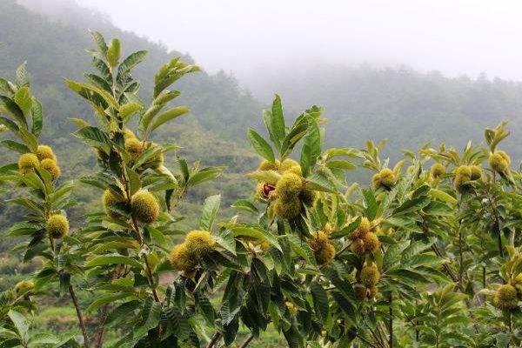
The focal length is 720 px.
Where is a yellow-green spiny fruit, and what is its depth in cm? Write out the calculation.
Location: (144, 206)
Endpoints: (138, 190), (151, 222)
Apparent size = √((151 − 138)² + (222 − 190)²) = 35 px
Real size ≈ 7.6 cm
Depth = focal length × real size / apparent size = 720 × 7.6 / 35 = 156.3 cm
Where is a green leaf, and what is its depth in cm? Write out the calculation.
Location: (311, 148)
Endpoints: (305, 177), (315, 122)
Apparent size = √((315 − 305)² + (177 − 122)²) = 56 px
Real size ≈ 11.8 cm
Depth = focal length × real size / apparent size = 720 × 11.8 / 56 = 151.7 cm
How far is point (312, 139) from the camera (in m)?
1.538
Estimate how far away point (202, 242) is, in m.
1.548
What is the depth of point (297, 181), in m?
1.537
